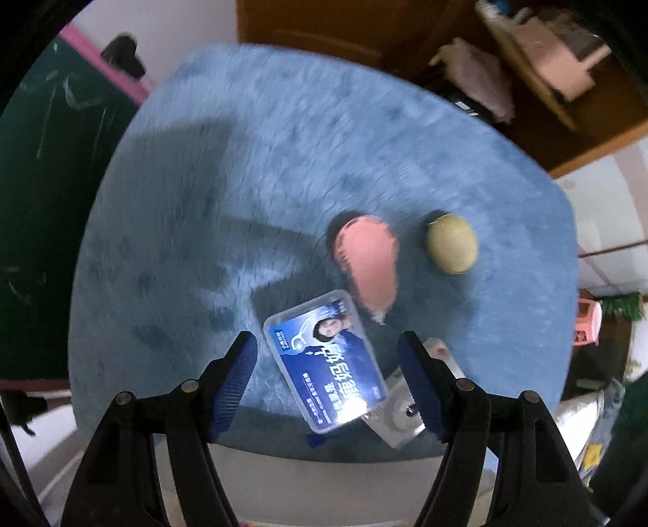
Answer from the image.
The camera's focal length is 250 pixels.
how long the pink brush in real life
0.068 m

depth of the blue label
0.149 m

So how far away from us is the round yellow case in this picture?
0.193 m

